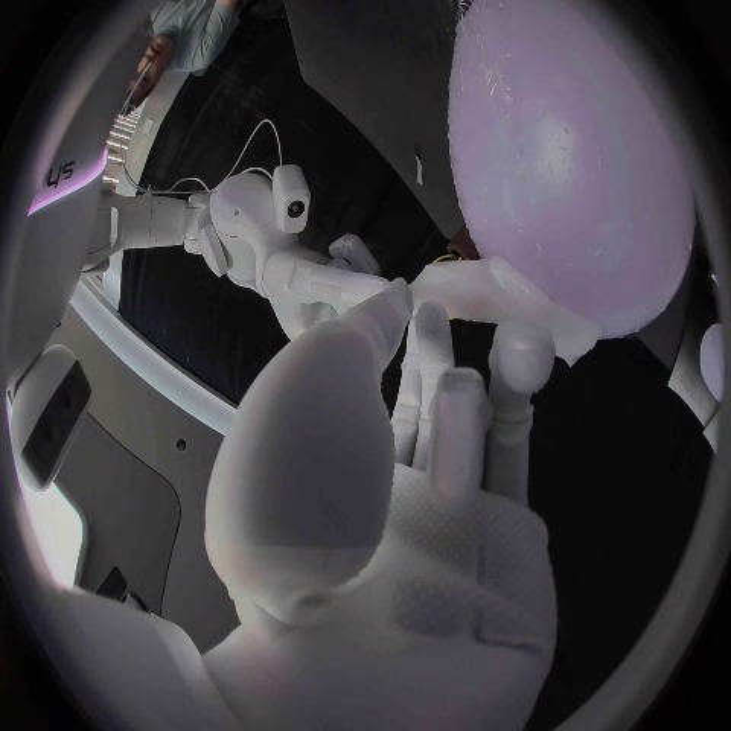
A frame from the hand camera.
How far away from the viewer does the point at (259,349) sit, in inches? 50.0
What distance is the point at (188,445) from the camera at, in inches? 40.6
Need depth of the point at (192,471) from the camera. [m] 0.978
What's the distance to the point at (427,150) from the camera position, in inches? 12.2
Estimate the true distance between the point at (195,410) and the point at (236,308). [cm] 72.2
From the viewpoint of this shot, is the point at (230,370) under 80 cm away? No.
